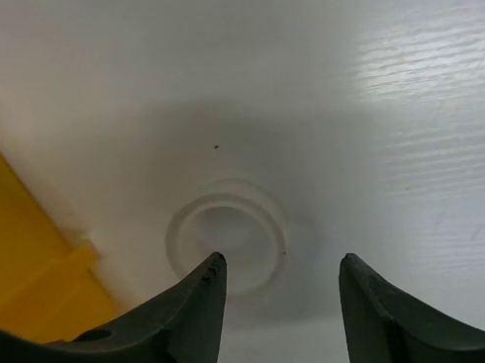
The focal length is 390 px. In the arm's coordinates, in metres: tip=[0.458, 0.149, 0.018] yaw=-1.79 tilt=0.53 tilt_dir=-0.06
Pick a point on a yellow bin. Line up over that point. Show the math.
Yellow bin: pixel (33, 287)
Spot straight below the gripper: (288, 235)
Offset right in the picture ≈ -0.099 m
Offset up in the picture ≈ -0.012 m
Picture right, in the arm's axes = (cos(yaw), sin(yaw)) = (cos(-1.79), sin(-1.79)) = (-0.217, -0.976)
Picture up, in the arm's axes = (-sin(yaw), cos(yaw)) = (0.976, -0.217)
Move = offset right × picture right + offset up × picture up = -0.099 × (-0.217, -0.976) + (-0.012) × (0.976, -0.217) = (0.010, 0.099) m
Goal = tip + move = (0.458, 0.149) + (0.010, 0.099) = (0.468, 0.248) m
Distance to move = √(0.010² + 0.099²) = 0.100 m
Already lined up (within 0.02 m)? 0.100 ≥ 0.02, so no
